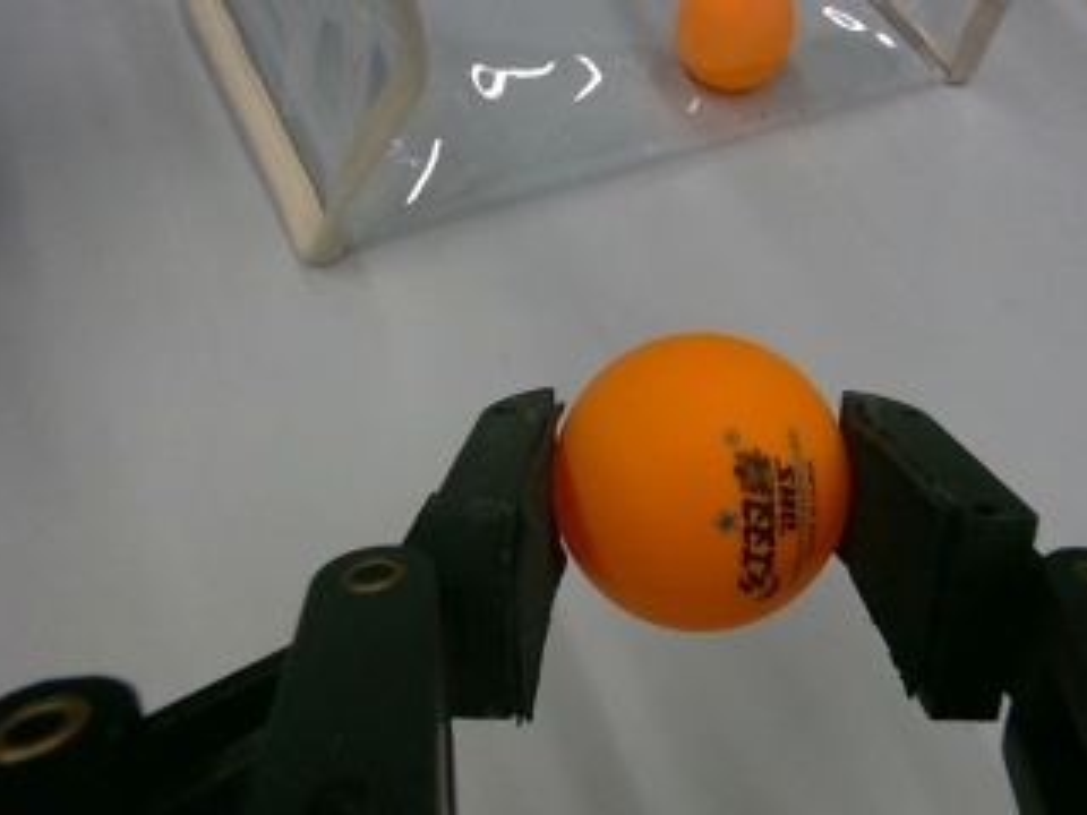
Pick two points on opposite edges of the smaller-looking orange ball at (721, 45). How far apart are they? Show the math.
Real size ≈ 3.8 cm
Edge pixels: (677, 45), (789, 45)
Size in pixels = 789 - 677 = 112 px
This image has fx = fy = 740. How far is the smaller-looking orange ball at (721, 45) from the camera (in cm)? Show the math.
Depth = focal length × real size / size in pixels = 740 × 3.8 / 112 = 25.1 cm
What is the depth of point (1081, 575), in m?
0.067
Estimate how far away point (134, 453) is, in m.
0.178
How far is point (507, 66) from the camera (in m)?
0.253
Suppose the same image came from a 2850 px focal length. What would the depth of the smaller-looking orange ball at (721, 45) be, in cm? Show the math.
Depth = focal length × real size / size in pixels = 2850 × 3.8 / 112 = 96.7 cm
